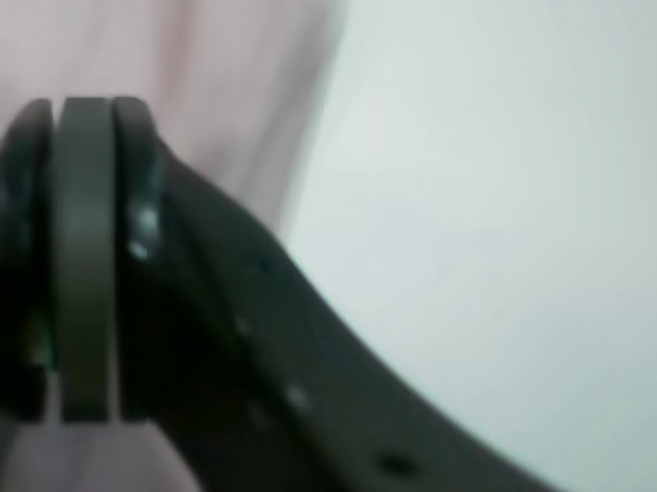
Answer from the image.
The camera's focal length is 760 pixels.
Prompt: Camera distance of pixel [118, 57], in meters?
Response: 0.156m

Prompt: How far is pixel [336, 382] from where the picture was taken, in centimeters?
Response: 6.9cm

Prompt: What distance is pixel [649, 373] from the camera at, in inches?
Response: 8.3in

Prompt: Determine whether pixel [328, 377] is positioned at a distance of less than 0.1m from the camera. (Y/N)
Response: Y

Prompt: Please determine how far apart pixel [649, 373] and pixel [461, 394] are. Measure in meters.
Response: 0.049m

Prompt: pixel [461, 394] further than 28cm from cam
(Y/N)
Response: N

